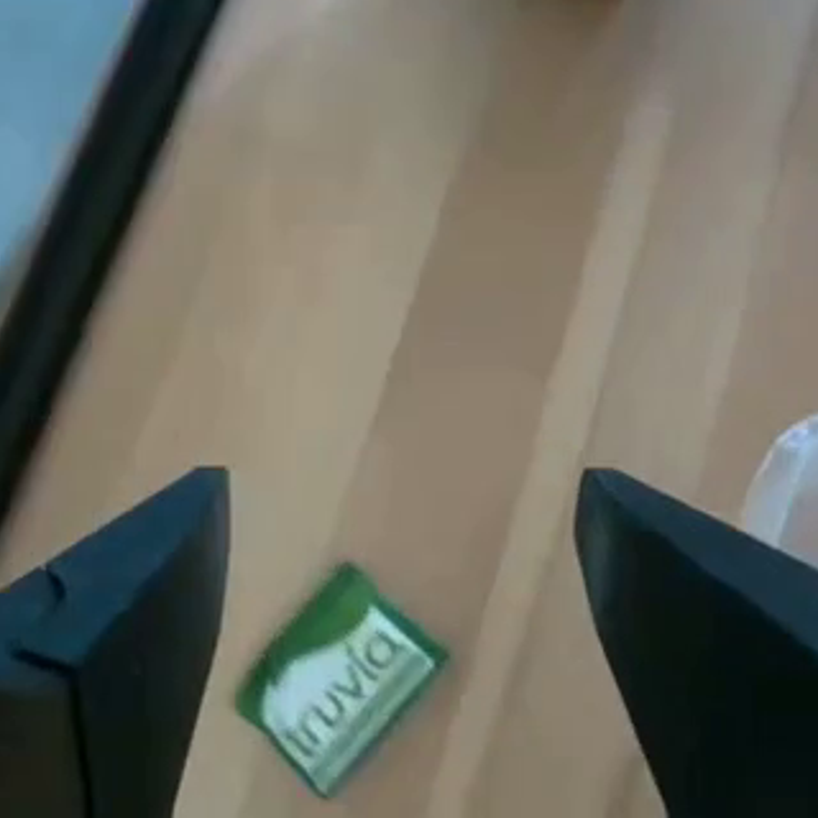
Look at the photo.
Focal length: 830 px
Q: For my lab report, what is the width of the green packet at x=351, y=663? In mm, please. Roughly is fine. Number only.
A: 50
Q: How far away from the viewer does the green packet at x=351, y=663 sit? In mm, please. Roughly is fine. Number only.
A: 229
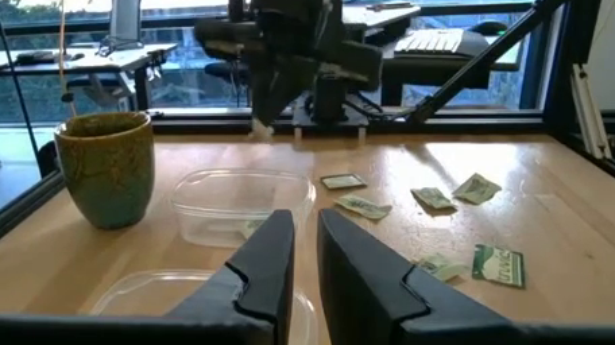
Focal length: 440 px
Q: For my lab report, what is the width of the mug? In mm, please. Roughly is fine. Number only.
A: 93
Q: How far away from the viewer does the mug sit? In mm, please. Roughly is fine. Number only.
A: 429
